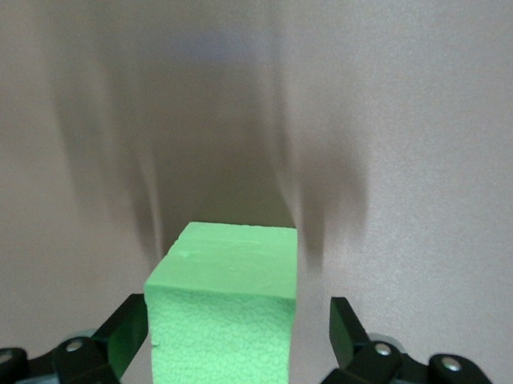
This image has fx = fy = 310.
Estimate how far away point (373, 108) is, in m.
0.143
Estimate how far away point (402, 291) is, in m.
0.168
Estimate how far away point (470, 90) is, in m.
0.135
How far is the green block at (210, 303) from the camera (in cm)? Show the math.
True size ≈ 5.6 cm
Opposite edges: (147, 303), (294, 303)
Size in pixels = 294 - 147 = 147 px
Depth = focal length · true size / size in pixels = 310 · 5.6 / 147 = 11.8 cm
